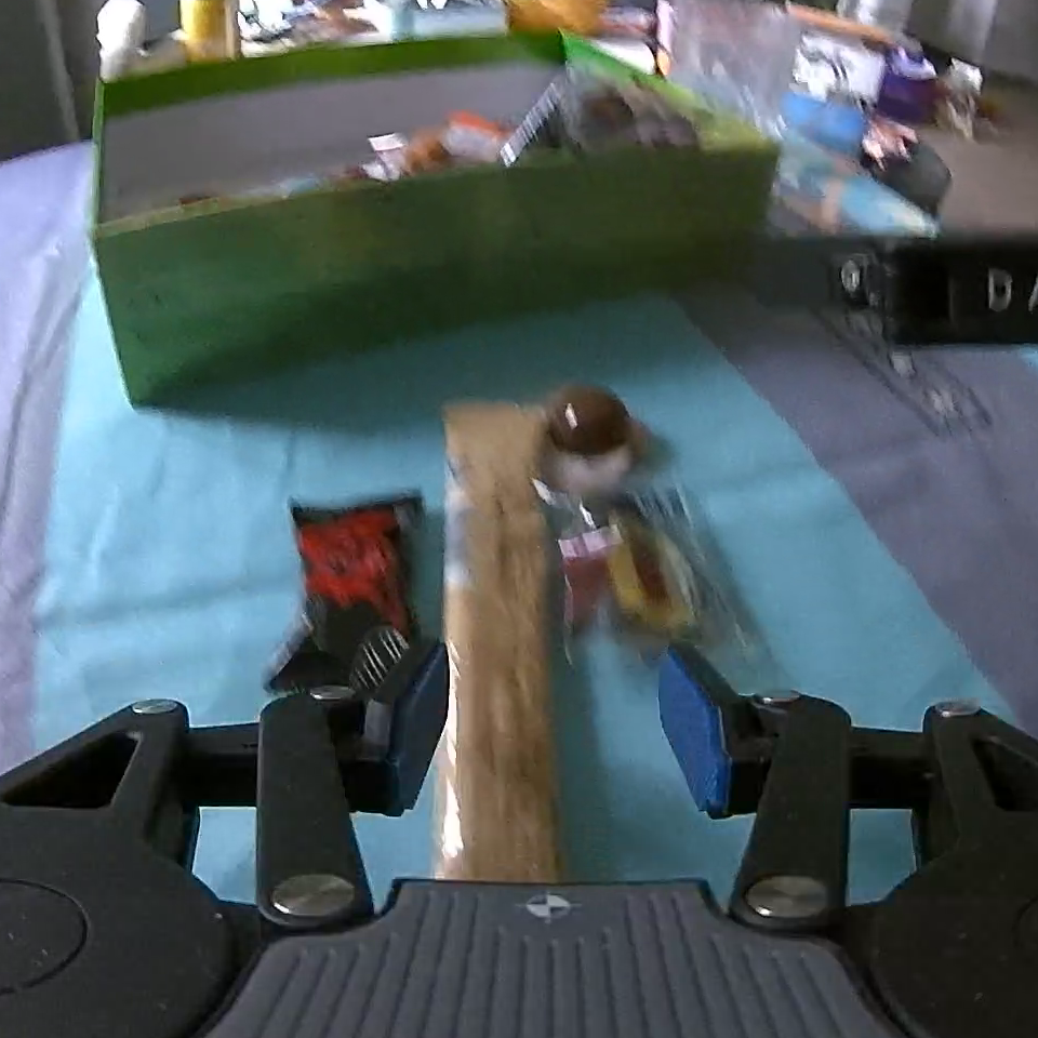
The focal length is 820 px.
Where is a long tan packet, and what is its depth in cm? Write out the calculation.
Pixel: (497, 610)
Endpoints: (446, 642), (554, 642)
Apparent span = 554 − 446 = 108 px
Real span ≈ 2.6 cm
Depth = focal length × real span / apparent span = 820 × 2.6 / 108 = 19.7 cm
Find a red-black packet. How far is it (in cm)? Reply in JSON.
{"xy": [354, 566], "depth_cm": 20.4}
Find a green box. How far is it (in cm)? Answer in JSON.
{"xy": [428, 256], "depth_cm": 28.2}
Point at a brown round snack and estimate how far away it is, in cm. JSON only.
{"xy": [593, 421], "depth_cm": 25.8}
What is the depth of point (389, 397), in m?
0.28
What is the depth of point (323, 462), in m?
0.25
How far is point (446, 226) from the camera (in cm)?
27.7
